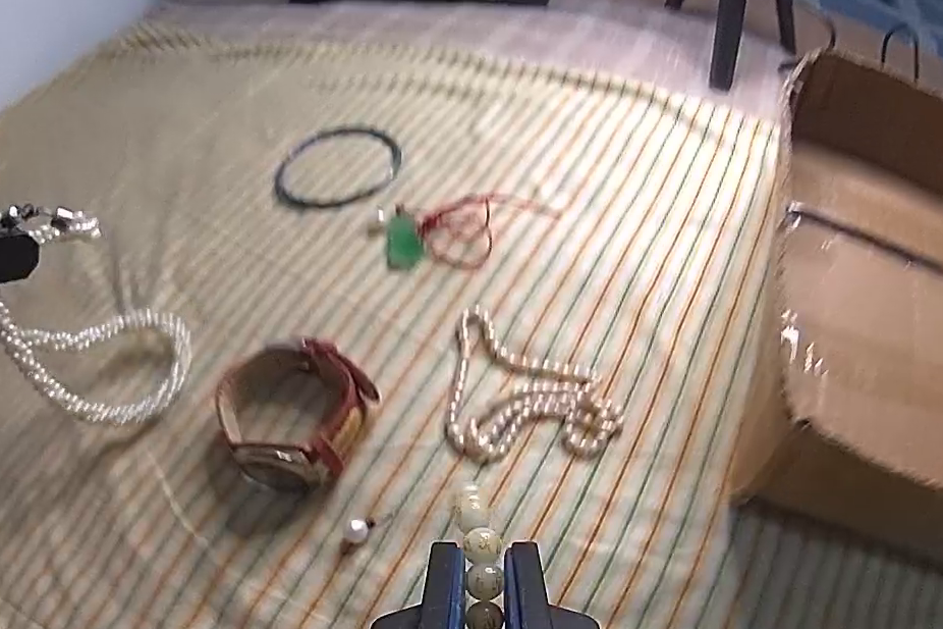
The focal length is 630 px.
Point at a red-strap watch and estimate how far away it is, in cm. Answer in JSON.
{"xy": [283, 464], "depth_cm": 21.2}
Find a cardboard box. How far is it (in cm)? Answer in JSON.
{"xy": [934, 405], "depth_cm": 22.3}
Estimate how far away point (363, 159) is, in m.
0.325
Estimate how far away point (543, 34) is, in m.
0.398
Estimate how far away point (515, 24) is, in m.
0.408
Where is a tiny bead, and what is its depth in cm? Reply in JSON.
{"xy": [482, 579], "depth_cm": 12.0}
